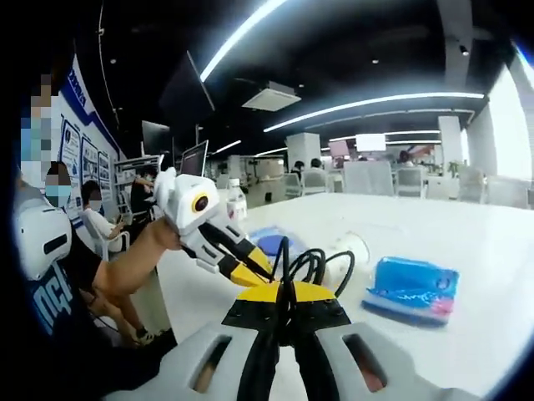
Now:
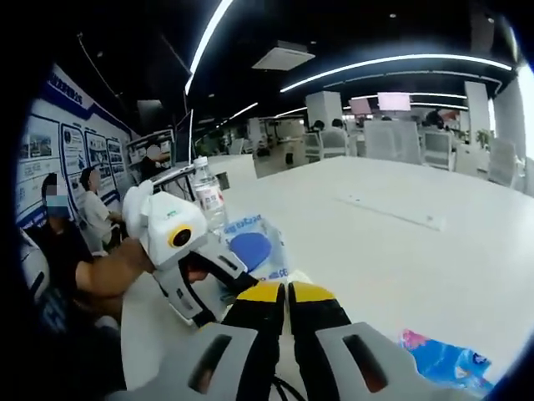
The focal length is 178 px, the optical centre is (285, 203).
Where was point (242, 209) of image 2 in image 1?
[253, 226]
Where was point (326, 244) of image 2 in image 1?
[327, 241]
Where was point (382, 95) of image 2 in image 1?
[360, 136]
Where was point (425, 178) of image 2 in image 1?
[395, 203]
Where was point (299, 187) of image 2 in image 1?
[295, 213]
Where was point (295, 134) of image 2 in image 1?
[274, 173]
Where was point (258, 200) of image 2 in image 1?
[264, 220]
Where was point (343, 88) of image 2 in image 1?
[323, 130]
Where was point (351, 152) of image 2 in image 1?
[330, 190]
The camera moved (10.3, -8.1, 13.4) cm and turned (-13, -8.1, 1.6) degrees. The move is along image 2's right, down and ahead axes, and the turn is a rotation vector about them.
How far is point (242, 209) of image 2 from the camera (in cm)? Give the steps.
In image 1: (253, 226)
Lens distortion: small
Corrected for the turn = (253, 226) rotated by (13, 8.1, -1.6) degrees = (279, 186)
Shift in x = 279 - 242 = 37 px
Pixels from centre = 279 - 285 = -6 px
Depth = (focal length × move right - pixels from centre × move ahead) / shift = (178 × 10.3 - (-6) × 13.4) / 37 = (1833.4 - (-80.4)) / 37 = 1913.8 / 37 = 51.7 cm
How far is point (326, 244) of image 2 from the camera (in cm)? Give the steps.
In image 1: (327, 241)
Lens distortion: small
Corrected for the turn = (327, 241) rotated by (13, 8.1, -1.6) degrees = (354, 199)
Shift in y = 199 - 244 = -45 px
Pixels from centre = 199 - 203 = -4 px
Depth = (focal length × move down - pixels from centre × move ahead) / shift = (178 × (-8.1) - (-4) × 13.4) / (-45) = (-1441.8 - (-53.6)) / (-45) = -1388.2 / (-45) = 30.8 cm
